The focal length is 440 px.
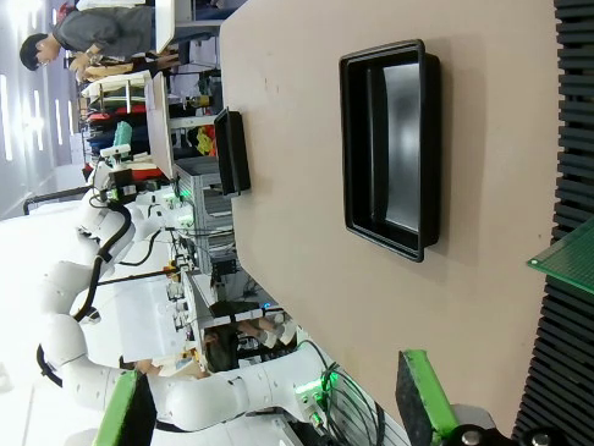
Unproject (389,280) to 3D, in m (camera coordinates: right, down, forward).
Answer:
(0.102, 0.063, 0.479)

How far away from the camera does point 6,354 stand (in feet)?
11.95

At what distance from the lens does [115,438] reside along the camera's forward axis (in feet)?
0.31

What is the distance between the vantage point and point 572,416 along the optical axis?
0.24 meters

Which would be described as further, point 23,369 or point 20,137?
point 20,137

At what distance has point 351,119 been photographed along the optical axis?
0.46 metres

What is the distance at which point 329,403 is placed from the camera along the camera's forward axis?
0.99 meters

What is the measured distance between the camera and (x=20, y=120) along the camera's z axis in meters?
4.71

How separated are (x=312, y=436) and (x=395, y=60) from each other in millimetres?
1022

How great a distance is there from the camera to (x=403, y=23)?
1.265 feet

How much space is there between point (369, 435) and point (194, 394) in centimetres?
39.8

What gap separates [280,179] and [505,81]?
19.37 inches

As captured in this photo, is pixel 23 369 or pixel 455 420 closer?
pixel 455 420

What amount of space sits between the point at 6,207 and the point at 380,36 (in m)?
4.87

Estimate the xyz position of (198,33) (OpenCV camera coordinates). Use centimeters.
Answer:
(-50.8, -99.4, 213.5)

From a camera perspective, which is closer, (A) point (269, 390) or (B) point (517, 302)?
(B) point (517, 302)

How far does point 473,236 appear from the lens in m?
0.35

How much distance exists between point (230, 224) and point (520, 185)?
2517 millimetres

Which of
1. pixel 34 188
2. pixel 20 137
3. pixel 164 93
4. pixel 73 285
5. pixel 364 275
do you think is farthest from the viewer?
pixel 34 188

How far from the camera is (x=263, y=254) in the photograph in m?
0.89

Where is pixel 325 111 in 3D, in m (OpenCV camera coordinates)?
(0.037, -0.144, 0.560)

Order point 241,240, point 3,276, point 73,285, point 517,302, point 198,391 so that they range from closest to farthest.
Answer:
point 517,302, point 198,391, point 241,240, point 73,285, point 3,276

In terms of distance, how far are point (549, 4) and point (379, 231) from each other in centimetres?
27.4
